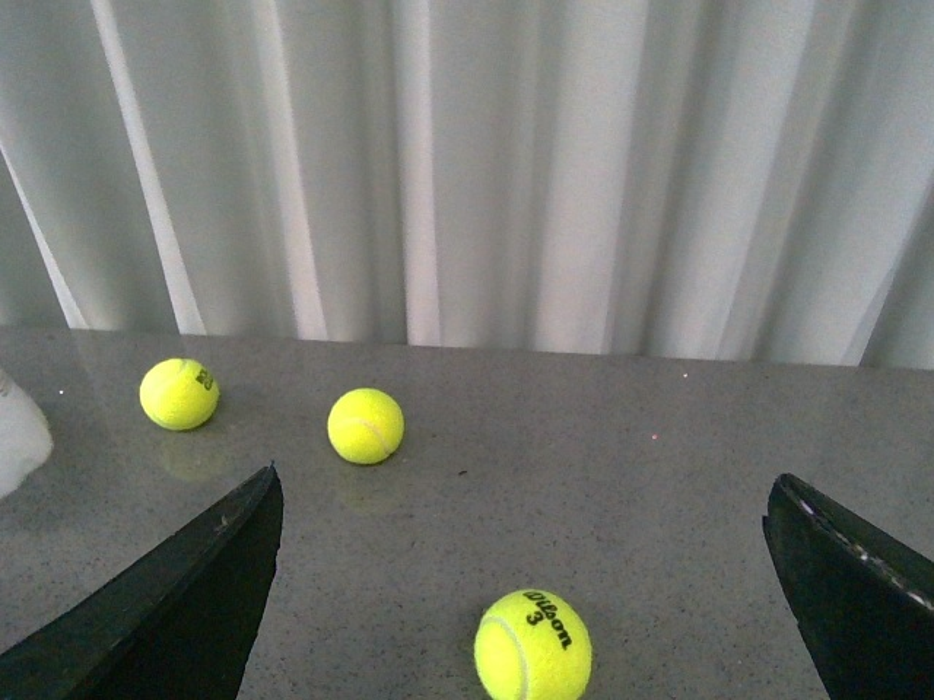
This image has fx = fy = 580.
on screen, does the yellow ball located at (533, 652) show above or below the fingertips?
Below.
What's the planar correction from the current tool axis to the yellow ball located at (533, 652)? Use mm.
27 mm right; 227 mm down.
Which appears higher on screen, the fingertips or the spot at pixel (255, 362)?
The spot at pixel (255, 362).
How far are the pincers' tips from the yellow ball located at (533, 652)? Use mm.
About 256 mm.
